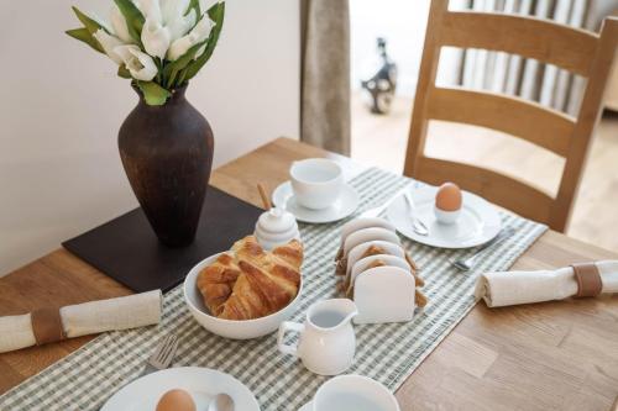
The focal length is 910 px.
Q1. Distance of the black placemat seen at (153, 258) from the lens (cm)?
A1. It's roughly 130.8 centimetres from the lens.

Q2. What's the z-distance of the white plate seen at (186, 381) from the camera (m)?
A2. It's 1.080 metres away.

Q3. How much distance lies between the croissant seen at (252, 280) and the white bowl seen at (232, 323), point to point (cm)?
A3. Straight line: 6.0 centimetres.

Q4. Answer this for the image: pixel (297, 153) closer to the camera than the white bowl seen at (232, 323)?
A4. no

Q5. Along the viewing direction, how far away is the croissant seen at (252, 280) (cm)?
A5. Looks like 113.2 centimetres.

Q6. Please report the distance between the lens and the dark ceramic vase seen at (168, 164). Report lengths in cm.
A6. 122.7 centimetres from the camera.

